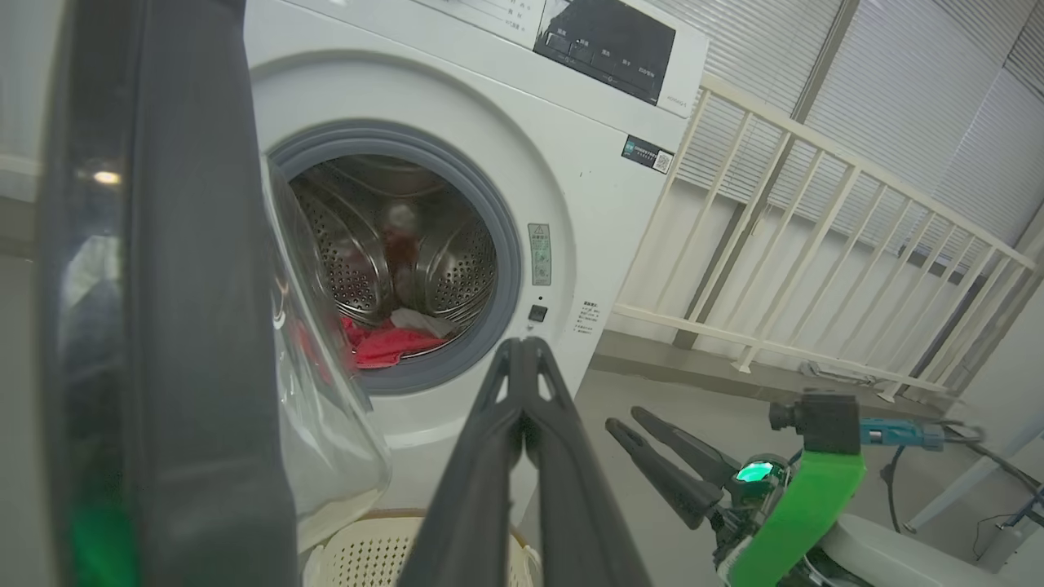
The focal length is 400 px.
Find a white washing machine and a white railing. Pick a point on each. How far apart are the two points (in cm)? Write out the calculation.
White washing machine: pixel (524, 96), depth ≈ 40.1 cm
White railing: pixel (918, 296), depth ≈ 177.1 cm
Gap across the image ≈ 186.0 cm
Depth gap = 177.1 − 40.1 = 137.0 cm
Distance = √(gap across the image² + depth gap²) = √(186.0² + 137.0²) = 231.0 cm
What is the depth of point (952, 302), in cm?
181.9
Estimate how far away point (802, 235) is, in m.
1.563
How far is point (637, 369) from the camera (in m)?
1.607
